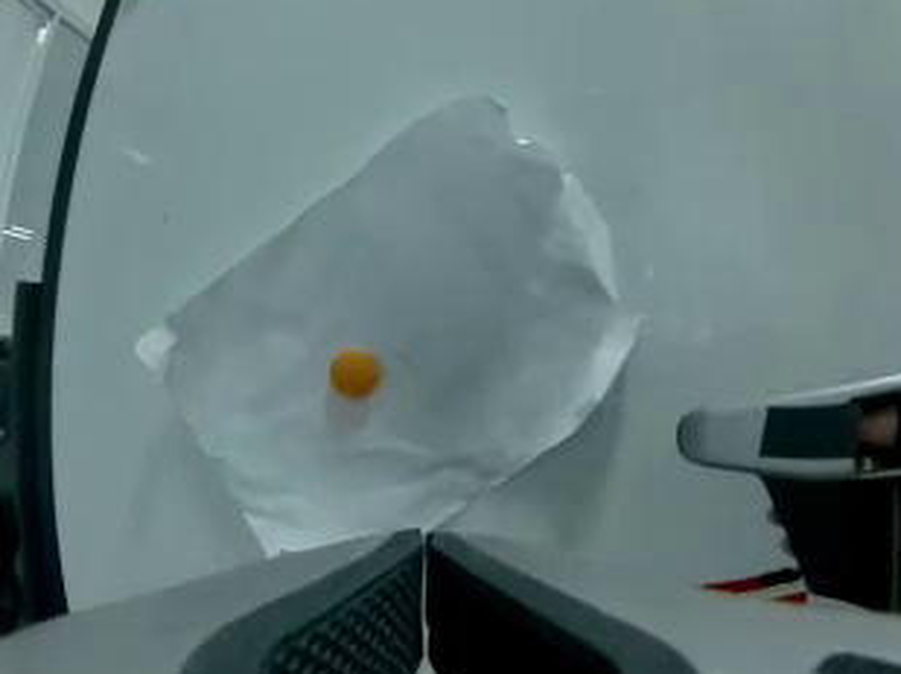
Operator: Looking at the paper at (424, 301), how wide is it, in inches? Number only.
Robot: 8.2
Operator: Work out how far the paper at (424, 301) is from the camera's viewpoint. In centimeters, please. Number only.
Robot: 26.5
